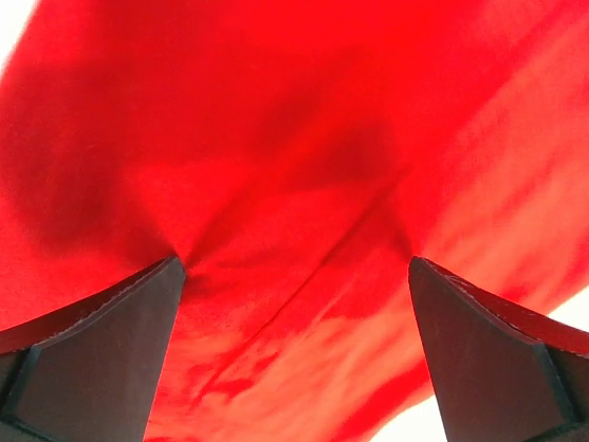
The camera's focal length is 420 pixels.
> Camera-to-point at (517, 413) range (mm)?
~76 mm
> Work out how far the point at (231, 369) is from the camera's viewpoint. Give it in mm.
~176 mm
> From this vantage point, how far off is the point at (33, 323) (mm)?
~88 mm
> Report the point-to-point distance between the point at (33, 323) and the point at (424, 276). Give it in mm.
~107 mm
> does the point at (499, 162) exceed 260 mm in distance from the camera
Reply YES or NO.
NO
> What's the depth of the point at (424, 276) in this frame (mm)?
~132 mm
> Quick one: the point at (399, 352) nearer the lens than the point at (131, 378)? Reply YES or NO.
NO
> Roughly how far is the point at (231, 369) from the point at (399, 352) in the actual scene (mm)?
~74 mm
